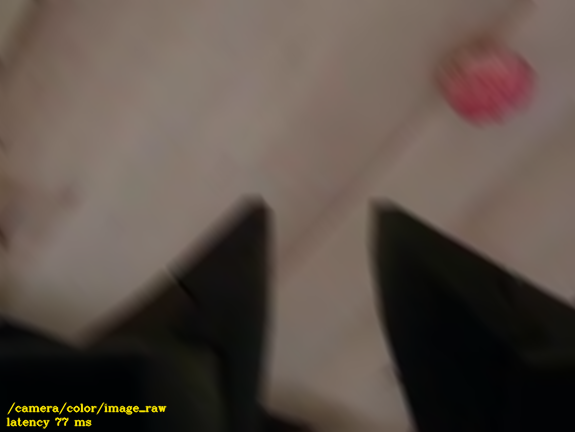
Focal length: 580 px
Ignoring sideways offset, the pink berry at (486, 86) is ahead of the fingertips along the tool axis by 3.6in.
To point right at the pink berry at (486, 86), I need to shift 2.5in to the right and 0.2in up.
